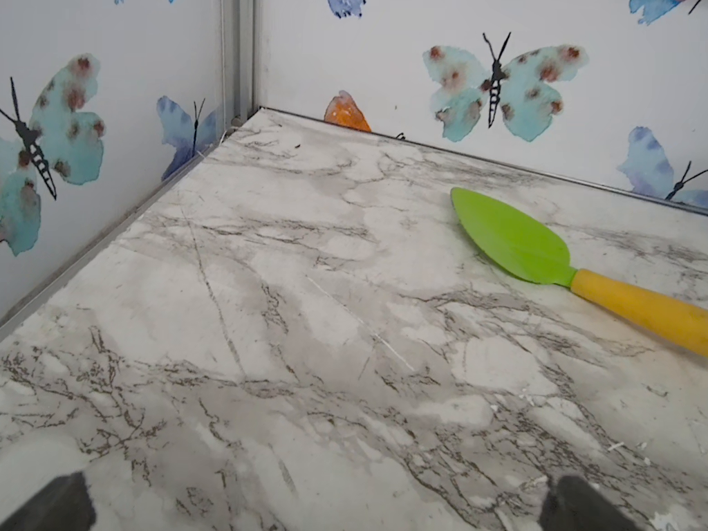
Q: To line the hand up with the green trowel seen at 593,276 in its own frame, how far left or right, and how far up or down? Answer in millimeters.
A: 192 millimeters to the right and 79 millimeters down
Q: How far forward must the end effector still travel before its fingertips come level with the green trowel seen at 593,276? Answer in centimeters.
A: Approx. 20.4 centimeters
